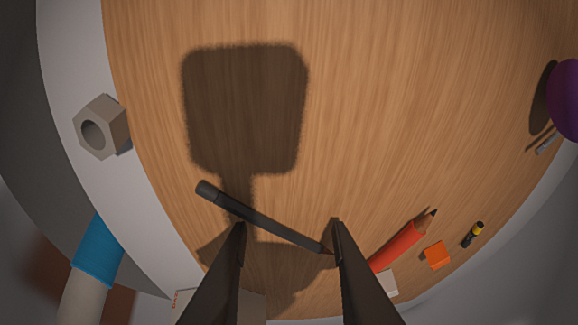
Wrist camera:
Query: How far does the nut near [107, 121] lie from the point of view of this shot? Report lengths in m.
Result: 0.063
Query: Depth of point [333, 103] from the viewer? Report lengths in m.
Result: 0.079
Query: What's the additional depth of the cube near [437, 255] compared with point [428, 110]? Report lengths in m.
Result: 0.080
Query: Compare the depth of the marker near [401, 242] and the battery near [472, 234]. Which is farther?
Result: battery
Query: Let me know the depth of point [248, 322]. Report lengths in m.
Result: 0.184
